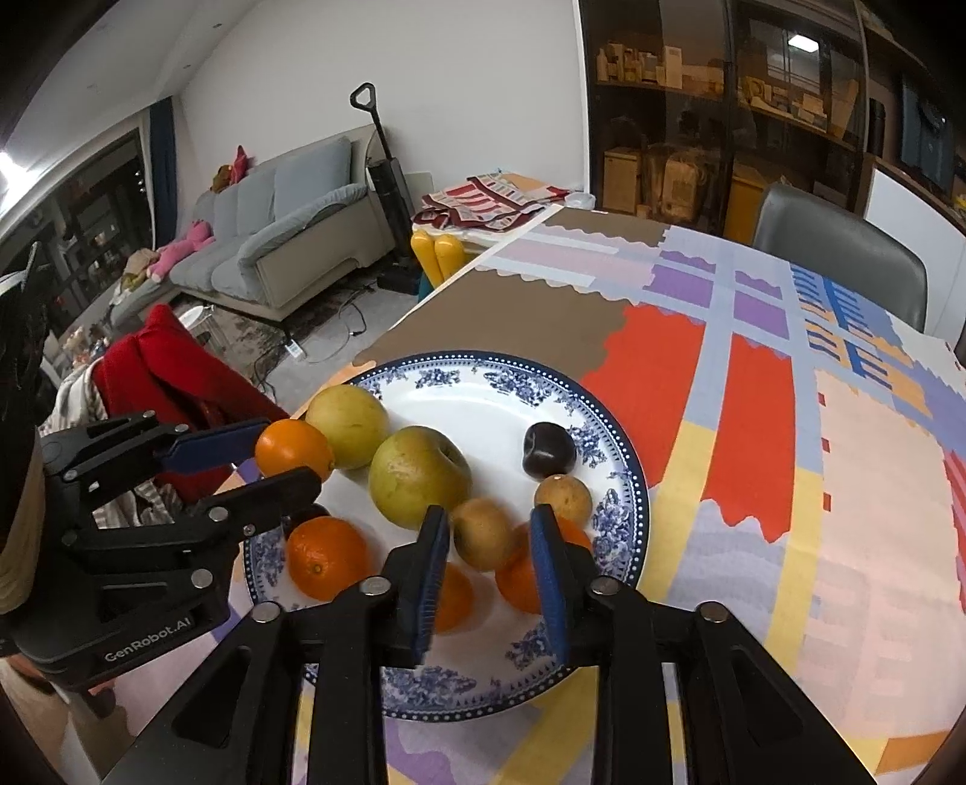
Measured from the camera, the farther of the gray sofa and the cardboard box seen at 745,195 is the gray sofa.
